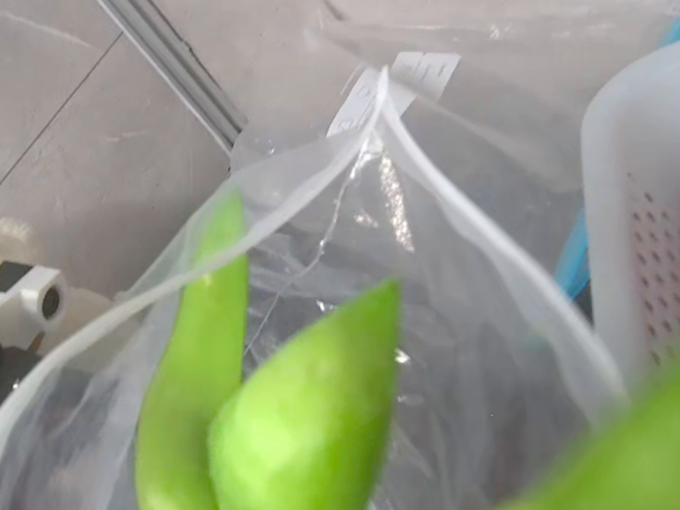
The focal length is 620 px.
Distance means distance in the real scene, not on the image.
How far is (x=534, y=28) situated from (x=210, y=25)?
36.7 centimetres

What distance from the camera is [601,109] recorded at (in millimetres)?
287

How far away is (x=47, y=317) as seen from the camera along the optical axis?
381mm

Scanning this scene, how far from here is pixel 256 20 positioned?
64.3 cm

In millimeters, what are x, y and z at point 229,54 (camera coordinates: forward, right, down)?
(710, -132, -219)

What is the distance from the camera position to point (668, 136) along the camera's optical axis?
0.913 ft

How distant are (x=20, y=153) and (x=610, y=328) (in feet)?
1.992

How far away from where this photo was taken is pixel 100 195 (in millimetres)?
697

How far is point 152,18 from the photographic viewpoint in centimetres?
71.0

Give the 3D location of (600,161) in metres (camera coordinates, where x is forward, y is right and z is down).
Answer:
(0.276, 0.110, -0.038)

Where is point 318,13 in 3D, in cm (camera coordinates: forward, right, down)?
(58.6, -2.4, -21.5)

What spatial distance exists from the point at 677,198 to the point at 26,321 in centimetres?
35.8

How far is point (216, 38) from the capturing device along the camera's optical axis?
701mm

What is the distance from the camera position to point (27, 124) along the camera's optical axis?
2.091 feet

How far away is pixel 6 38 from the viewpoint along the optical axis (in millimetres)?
618
